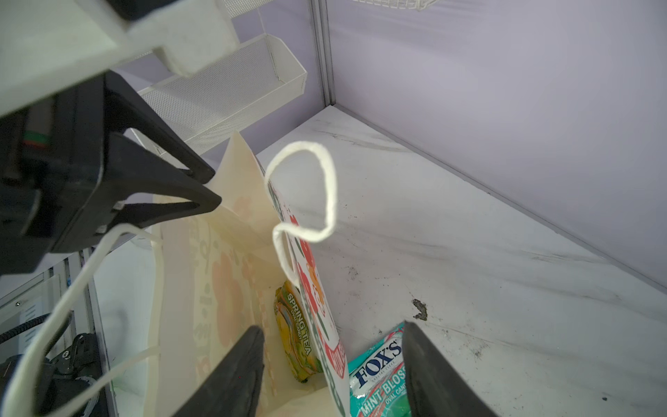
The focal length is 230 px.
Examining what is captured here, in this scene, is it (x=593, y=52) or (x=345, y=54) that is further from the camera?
(x=345, y=54)

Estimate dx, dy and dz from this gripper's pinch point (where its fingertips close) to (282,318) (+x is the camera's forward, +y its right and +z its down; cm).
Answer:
(23.1, -6.4, 10.2)

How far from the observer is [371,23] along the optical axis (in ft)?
1.68

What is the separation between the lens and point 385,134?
63.1 cm

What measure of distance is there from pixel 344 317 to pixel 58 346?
50.7 centimetres

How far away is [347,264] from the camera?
17.17 inches

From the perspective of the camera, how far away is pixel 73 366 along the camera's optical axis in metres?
0.38

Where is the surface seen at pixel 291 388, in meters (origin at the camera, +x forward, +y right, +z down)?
(0.323, -0.052, 0.242)

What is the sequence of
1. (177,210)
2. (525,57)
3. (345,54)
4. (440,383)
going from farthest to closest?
(345,54), (525,57), (177,210), (440,383)

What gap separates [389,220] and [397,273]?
0.342 ft

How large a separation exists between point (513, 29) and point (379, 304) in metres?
0.44

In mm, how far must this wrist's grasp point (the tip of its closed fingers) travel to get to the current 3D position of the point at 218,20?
115

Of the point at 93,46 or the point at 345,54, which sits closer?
the point at 93,46

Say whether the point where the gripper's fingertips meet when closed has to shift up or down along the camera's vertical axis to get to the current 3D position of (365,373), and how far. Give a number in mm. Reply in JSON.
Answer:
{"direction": "down", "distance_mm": 167}

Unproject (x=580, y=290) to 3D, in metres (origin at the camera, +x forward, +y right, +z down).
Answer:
(0.363, 0.390, 0.130)

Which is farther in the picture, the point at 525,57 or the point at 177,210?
the point at 525,57

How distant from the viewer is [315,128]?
67.7 centimetres

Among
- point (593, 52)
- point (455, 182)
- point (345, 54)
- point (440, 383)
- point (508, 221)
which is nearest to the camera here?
point (440, 383)

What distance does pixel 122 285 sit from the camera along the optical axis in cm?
46.9

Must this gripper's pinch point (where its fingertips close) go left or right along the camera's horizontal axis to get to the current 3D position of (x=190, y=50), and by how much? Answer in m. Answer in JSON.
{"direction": "left", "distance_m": 0.048}

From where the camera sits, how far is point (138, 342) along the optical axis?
0.41 meters

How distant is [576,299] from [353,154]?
472 mm

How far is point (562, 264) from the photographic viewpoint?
1.272 feet

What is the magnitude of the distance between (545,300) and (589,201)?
16.9 centimetres

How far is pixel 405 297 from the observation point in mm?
390

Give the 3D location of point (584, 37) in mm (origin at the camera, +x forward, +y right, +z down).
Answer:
(289, 317, -190)
